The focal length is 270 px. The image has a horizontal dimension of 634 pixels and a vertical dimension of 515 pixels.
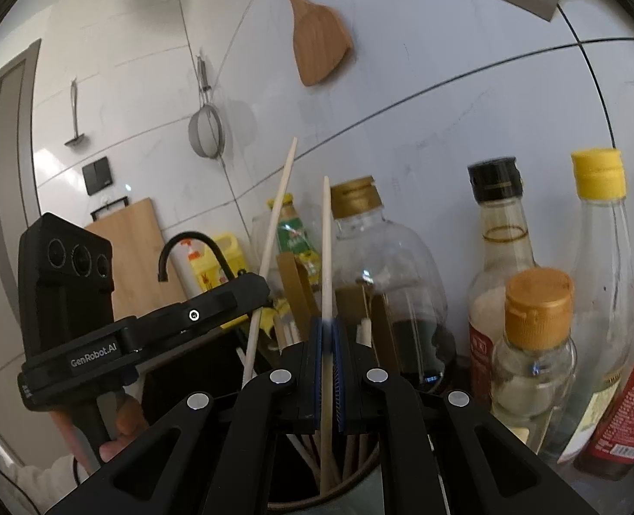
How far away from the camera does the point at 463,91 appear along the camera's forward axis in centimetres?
14.5

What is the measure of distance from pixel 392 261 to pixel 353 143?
0.547 ft

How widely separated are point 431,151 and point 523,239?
0.372ft

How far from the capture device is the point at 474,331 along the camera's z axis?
0.15 m

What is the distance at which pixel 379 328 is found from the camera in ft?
0.49

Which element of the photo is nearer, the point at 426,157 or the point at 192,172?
the point at 426,157

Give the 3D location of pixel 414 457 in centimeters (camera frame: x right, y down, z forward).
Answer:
(2.2, 4.6, 4.5)

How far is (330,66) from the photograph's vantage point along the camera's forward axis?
0.23m

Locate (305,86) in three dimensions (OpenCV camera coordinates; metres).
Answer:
(-0.015, -0.214, 0.284)

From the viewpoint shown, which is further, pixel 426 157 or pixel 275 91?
pixel 275 91

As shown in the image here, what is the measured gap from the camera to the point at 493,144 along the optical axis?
0.483 ft

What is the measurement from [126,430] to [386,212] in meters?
0.29

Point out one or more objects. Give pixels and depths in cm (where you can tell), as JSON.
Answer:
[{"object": "wooden spatula", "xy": [319, 46], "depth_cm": 22.1}, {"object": "utensil holder", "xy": [365, 474], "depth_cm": 7.4}, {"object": "bottle label", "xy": [624, 407]}]

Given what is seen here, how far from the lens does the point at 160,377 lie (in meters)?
0.57

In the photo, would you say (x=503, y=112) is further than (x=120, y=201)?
No

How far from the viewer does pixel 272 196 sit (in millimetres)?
507

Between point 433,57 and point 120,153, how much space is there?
77.9cm

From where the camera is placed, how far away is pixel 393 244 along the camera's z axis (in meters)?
0.16
